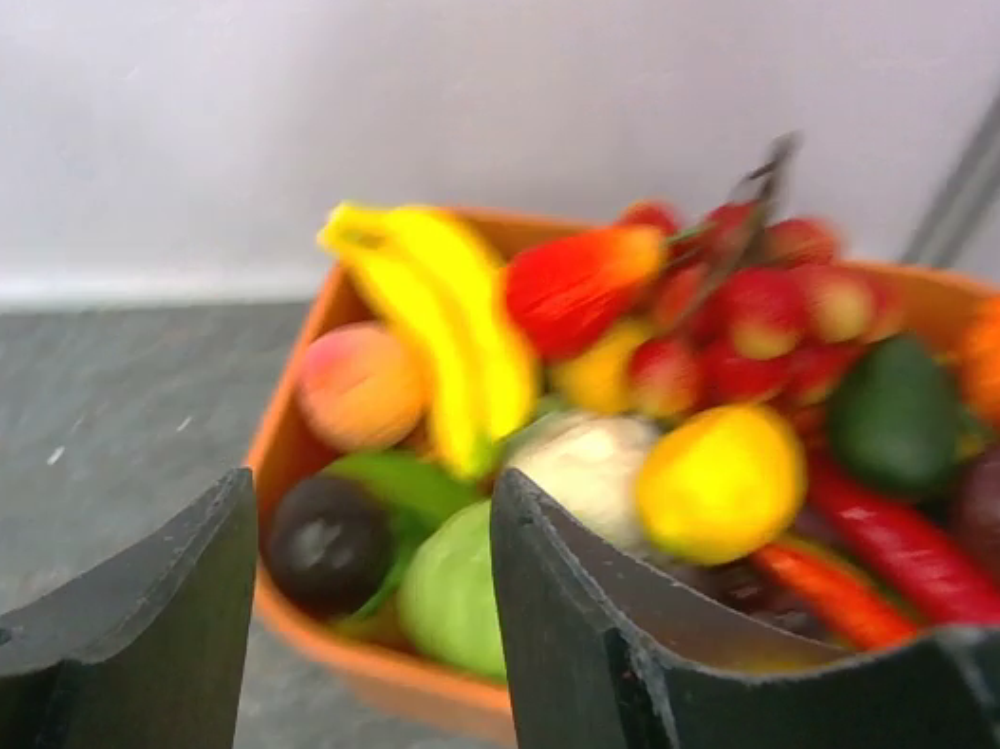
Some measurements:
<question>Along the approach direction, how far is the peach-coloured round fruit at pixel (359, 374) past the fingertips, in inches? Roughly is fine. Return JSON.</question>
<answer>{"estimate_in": 7}</answer>
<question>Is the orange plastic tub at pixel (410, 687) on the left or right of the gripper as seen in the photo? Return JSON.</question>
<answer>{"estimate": "right"}</answer>
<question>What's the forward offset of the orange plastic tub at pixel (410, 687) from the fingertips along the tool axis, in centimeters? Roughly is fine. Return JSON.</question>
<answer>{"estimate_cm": 4}</answer>
